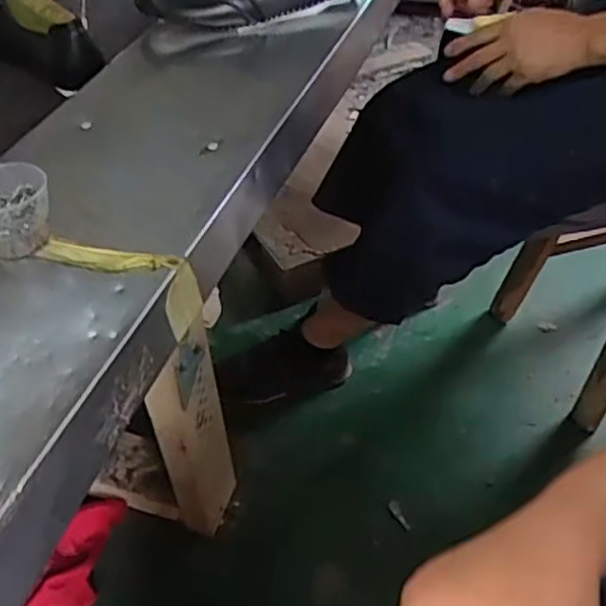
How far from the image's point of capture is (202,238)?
0.53 m

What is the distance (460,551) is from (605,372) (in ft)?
2.97

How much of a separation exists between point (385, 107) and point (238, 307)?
673mm

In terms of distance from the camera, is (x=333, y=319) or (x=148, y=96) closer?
(x=148, y=96)

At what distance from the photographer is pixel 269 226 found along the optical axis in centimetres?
143.7

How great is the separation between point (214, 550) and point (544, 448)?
57.4 centimetres

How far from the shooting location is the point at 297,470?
1.17 m

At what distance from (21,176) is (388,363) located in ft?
3.00

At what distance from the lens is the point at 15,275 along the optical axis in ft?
1.70

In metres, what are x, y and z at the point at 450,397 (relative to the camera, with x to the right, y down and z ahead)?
(0.265, 0.171, 1.276)

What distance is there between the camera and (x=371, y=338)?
1.37 meters

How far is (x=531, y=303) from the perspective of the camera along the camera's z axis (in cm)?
137.5

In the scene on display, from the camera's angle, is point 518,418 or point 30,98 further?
point 518,418

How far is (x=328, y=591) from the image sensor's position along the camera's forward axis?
106.0 cm

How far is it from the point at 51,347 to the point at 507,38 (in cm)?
67.5

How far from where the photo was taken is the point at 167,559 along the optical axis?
1.04 metres

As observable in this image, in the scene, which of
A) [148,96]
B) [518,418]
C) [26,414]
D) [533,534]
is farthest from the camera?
[518,418]

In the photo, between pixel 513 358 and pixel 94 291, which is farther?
pixel 513 358

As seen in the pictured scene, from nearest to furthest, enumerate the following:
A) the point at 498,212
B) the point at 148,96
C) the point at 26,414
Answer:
1. the point at 26,414
2. the point at 148,96
3. the point at 498,212

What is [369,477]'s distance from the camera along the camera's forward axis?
115.9 centimetres

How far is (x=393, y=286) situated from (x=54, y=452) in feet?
2.26

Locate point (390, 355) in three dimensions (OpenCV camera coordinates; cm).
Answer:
(16.6, 10.1, 134.4)

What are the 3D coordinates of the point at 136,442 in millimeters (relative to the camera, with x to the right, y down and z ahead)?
(-263, 220, 1108)
